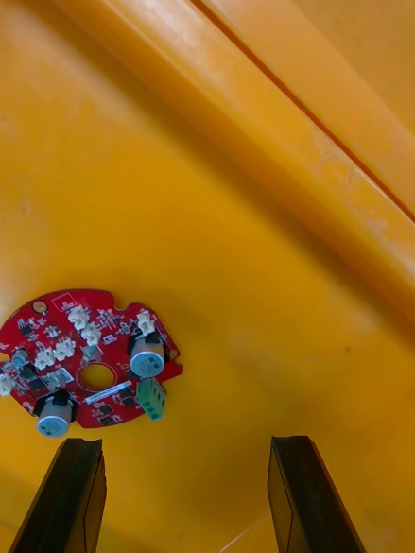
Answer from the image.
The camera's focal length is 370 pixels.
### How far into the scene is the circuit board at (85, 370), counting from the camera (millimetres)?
about 196 mm

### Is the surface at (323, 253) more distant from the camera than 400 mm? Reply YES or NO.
NO

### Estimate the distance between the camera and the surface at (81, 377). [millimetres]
about 198 mm

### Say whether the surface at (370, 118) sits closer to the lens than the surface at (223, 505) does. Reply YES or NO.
YES

